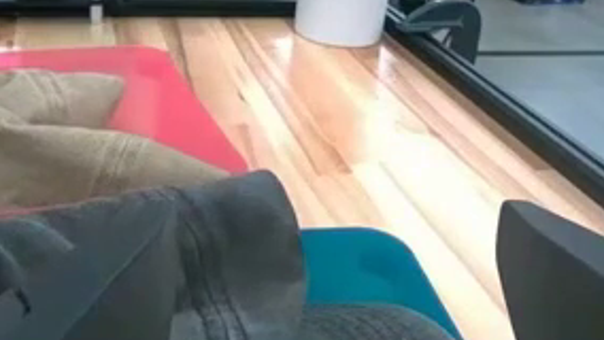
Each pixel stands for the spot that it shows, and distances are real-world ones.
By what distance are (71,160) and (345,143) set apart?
0.815 feet

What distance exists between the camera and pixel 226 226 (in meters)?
0.221

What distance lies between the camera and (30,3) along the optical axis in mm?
662

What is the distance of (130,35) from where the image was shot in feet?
2.199

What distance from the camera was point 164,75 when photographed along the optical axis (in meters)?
0.439

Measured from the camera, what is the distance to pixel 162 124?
0.439 m

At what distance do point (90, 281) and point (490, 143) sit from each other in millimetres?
502

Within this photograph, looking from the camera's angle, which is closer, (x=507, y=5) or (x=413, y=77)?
(x=413, y=77)

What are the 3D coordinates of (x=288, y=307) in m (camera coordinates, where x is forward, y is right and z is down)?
(0.208, -0.004, 0.040)

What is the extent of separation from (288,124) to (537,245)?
1.452 ft

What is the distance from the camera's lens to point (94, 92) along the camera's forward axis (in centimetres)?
39.8

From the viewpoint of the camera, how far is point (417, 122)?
56.5cm

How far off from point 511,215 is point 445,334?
14.7cm

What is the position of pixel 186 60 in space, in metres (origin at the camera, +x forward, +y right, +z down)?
(0.624, -0.107, -0.101)

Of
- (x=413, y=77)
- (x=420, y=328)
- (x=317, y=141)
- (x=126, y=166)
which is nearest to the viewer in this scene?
(x=420, y=328)

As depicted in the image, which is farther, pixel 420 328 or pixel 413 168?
pixel 413 168

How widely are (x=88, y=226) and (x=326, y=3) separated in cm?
51.3

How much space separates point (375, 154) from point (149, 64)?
17.6cm

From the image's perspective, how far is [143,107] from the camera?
443mm

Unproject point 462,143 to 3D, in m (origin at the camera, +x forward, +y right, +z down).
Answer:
(0.539, 0.124, -0.021)

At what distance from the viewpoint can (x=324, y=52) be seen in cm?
69.0

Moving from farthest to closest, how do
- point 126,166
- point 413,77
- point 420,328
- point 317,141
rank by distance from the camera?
point 413,77, point 317,141, point 126,166, point 420,328

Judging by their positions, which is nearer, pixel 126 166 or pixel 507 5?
pixel 126 166
